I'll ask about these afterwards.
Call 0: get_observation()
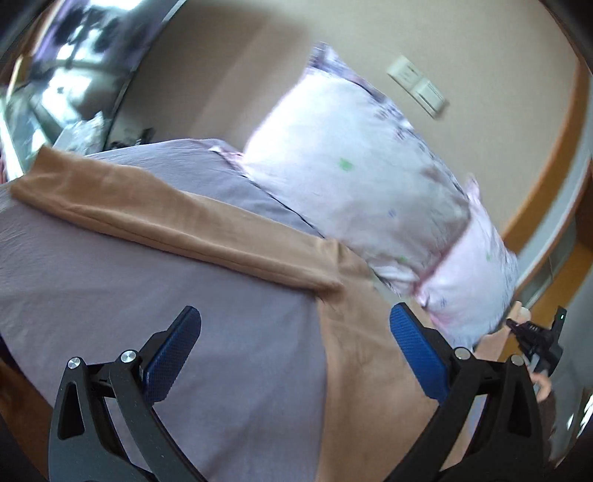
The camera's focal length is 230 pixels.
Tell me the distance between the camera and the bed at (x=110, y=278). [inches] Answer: 5.0
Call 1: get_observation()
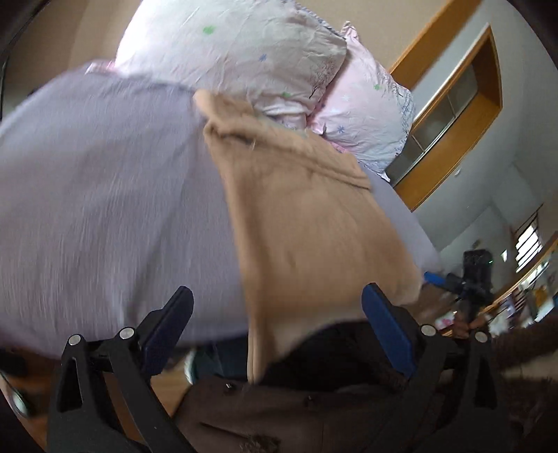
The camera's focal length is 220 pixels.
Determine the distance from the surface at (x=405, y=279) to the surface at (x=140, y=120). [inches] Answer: 18.3
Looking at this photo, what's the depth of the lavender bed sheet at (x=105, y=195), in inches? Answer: 5.5
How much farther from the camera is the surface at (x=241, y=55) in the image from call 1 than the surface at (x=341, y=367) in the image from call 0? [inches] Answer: 5.5
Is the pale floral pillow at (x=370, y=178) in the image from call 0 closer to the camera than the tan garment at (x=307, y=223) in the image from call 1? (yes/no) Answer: no
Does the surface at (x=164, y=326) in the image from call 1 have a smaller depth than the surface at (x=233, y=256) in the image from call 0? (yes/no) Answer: yes
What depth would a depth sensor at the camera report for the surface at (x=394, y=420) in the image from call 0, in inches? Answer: 7.1
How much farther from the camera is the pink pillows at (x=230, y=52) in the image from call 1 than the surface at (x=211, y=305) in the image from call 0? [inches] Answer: 6.1
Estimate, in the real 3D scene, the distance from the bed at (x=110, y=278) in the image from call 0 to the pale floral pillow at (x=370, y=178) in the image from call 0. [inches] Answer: 18.0
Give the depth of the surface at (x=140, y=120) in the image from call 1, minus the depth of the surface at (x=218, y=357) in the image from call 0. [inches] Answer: 3.2
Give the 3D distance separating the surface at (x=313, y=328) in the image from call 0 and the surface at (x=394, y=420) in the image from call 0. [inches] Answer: 6.0
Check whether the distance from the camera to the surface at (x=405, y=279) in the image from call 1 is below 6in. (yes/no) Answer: no
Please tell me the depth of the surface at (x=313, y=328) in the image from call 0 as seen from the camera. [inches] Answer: 9.5
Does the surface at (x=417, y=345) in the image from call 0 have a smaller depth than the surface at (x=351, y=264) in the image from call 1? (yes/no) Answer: yes
